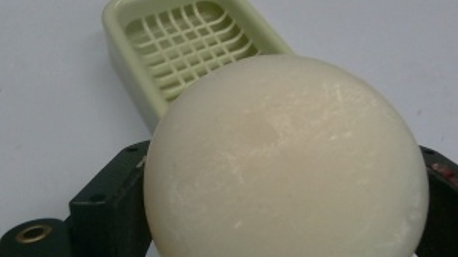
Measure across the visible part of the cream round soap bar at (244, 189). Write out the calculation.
Real size ≈ 6.2 cm
Edges: (144, 189), (426, 189)
Apparent size = 426 − 144 = 282 px
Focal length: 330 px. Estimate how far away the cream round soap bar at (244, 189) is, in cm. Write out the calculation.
Depth = focal length × real size ÷ apparent size = 330 × 6.2 ÷ 282 = 7.3 cm
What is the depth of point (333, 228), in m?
0.065
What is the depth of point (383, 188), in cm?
6.9
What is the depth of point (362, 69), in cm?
23.5
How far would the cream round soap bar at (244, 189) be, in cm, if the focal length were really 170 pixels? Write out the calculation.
Depth = focal length × real size ÷ apparent size = 170 × 6.2 ÷ 282 = 3.7 cm
